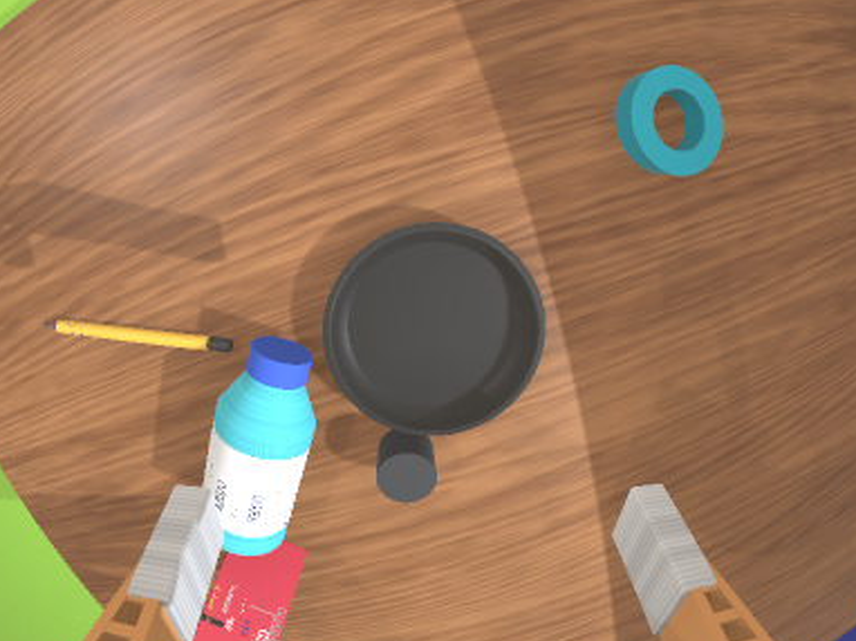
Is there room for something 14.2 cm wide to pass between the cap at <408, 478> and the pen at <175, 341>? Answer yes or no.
no
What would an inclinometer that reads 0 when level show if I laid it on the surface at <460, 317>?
0°
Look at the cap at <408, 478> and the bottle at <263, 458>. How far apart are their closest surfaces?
3.7 cm
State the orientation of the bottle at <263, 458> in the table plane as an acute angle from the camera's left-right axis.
71°
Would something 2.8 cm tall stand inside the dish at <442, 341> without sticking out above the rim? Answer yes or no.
no
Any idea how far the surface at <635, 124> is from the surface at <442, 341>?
14.6 cm
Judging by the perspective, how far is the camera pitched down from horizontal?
73°
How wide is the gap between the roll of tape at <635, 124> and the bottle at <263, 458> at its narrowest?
18.8 cm
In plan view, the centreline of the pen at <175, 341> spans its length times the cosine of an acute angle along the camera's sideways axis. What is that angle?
7°
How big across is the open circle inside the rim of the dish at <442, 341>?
10.3 cm
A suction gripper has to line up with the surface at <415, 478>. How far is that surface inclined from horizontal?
0°
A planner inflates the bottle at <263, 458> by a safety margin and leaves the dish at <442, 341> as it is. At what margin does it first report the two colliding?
0.6 cm
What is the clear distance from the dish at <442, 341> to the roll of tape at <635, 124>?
8.2 cm
